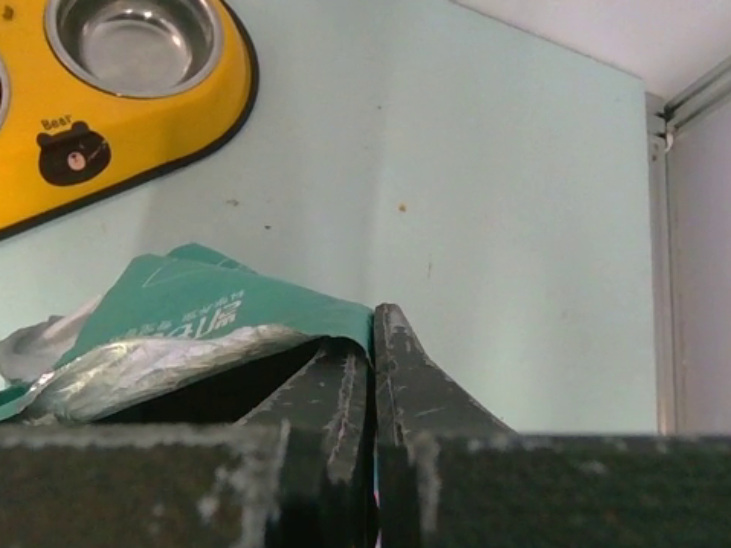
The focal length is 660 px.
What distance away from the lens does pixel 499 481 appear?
0.111ft

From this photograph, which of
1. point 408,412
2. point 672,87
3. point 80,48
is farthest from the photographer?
point 672,87

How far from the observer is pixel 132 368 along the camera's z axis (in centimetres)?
13.5

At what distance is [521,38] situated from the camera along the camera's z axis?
0.720 m

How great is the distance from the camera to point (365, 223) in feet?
1.902

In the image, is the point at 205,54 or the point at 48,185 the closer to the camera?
the point at 48,185

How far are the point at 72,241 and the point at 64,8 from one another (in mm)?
186

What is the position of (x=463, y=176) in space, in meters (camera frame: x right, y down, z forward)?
(0.095, -0.095, 0.632)

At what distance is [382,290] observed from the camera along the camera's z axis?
564 millimetres

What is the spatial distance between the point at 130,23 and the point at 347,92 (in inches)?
7.86

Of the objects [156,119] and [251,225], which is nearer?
[156,119]

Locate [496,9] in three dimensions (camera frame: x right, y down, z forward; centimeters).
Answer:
(14.5, -29.1, 70.7)

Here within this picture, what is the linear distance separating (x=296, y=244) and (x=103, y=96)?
188 mm

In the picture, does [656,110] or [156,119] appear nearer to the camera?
[156,119]

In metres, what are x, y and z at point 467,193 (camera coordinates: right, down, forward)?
(0.098, -0.078, 0.627)

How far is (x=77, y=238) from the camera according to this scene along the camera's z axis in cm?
49.3

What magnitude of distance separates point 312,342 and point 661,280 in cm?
67.1

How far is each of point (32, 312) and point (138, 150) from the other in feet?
0.463

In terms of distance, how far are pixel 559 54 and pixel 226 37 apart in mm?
391

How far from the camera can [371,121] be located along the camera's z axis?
2.020 feet

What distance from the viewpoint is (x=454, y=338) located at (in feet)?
1.878

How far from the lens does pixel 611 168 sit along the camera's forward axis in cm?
70.2

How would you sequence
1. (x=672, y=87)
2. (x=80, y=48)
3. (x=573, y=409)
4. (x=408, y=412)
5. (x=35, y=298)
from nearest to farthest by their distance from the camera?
(x=408, y=412)
(x=35, y=298)
(x=80, y=48)
(x=573, y=409)
(x=672, y=87)
